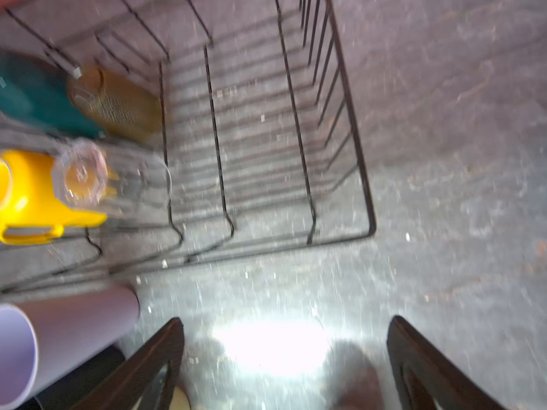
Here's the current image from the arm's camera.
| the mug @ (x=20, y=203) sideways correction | 0.274 m left |
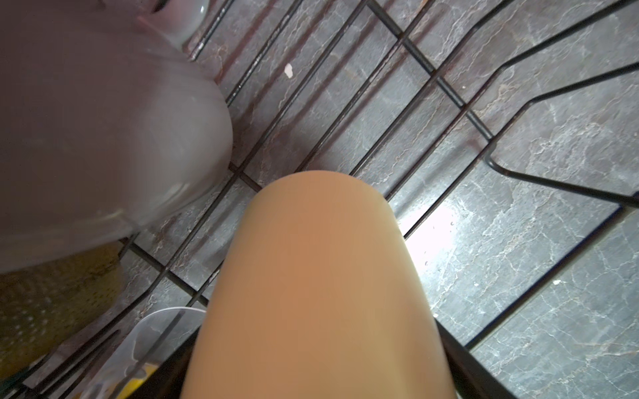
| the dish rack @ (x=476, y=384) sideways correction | 0.043 m right |
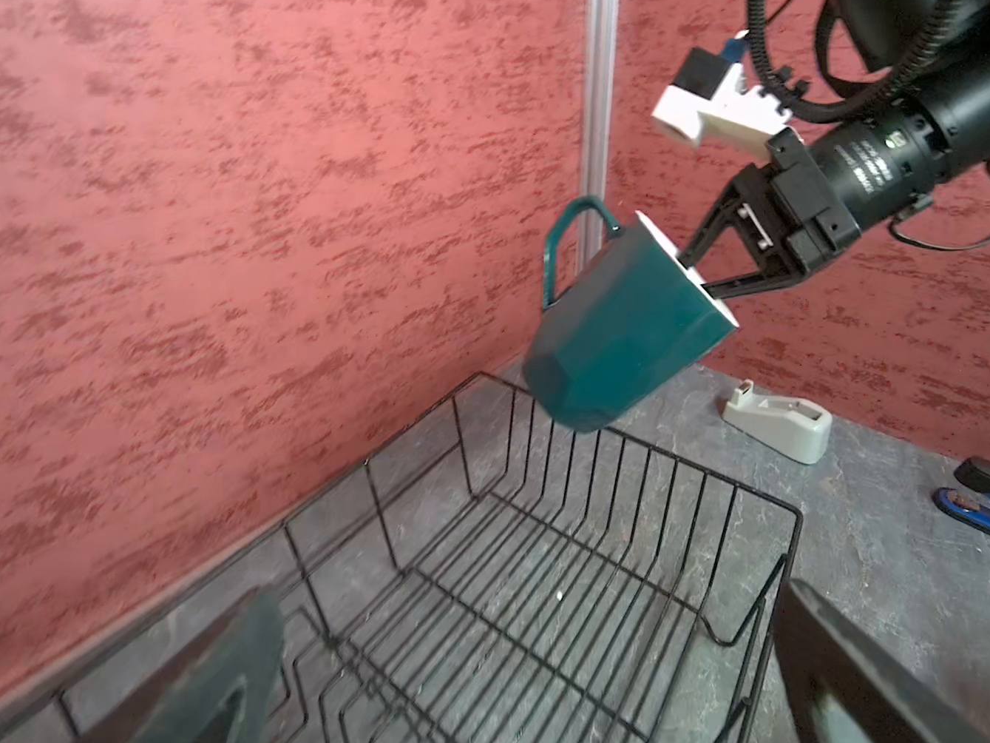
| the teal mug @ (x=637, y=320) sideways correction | 0.058 m right |
